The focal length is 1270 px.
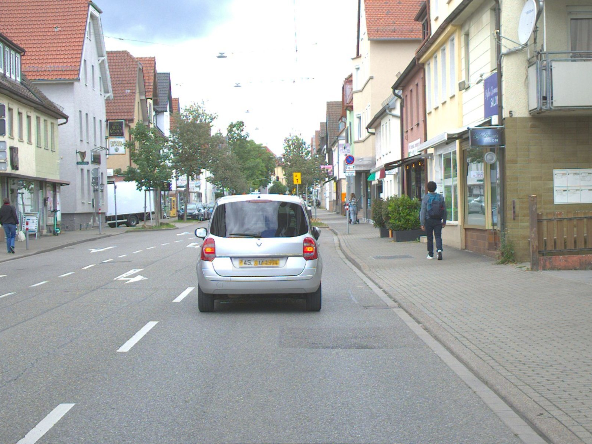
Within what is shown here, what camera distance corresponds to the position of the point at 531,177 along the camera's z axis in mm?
25841

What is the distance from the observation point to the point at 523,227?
1018 inches

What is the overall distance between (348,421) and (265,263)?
7.07 m

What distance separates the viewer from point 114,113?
7664 cm

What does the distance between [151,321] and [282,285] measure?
181 centimetres

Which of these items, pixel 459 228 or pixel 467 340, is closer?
pixel 467 340

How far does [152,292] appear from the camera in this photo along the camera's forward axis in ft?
70.6

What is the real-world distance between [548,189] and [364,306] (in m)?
8.65

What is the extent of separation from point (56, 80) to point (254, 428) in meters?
59.5

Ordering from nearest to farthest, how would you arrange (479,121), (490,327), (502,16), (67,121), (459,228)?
(490,327) < (502,16) < (479,121) < (459,228) < (67,121)

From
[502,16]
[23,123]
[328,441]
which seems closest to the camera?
[328,441]

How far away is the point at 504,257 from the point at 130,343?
15192 mm

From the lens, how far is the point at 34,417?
9354mm

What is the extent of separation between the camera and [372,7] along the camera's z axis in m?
72.8

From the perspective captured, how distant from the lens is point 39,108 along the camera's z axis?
54.5m

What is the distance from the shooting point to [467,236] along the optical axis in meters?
33.0

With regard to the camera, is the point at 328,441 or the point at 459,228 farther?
the point at 459,228

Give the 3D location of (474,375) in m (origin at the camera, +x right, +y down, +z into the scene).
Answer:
(1.59, 1.36, 11.31)

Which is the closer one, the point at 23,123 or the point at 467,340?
the point at 467,340

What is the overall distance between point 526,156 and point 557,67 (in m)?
2.06

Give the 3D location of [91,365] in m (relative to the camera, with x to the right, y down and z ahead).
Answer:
(-1.95, 1.36, 12.08)

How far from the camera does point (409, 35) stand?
6821 cm

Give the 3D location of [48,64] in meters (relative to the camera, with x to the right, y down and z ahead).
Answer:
(-13.17, -8.34, 67.34)
